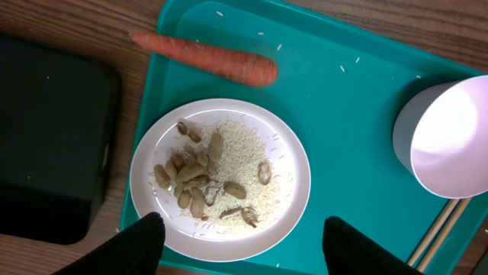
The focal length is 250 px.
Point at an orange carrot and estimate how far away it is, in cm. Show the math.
Pixel: (245, 67)
Endpoints: (133, 39), (276, 75)
Span in pixels = √((276 − 133)² + (75 − 39)²) = 147 px
True span ≈ 12.7 cm
Depth = focal length × true span / span in pixels = 250 × 12.7 / 147 = 21.6 cm
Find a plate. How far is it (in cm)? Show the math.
Pixel: (199, 240)
Endpoints: (163, 116), (278, 241)
Span in pixels = √((278 − 163)² + (241 − 116)²) = 170 px
True span ≈ 18.6 cm
Depth = focal length × true span / span in pixels = 250 × 18.6 / 170 = 27.4 cm
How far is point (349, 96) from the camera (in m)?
0.259
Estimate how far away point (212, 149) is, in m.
0.252
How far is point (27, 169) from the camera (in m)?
0.258
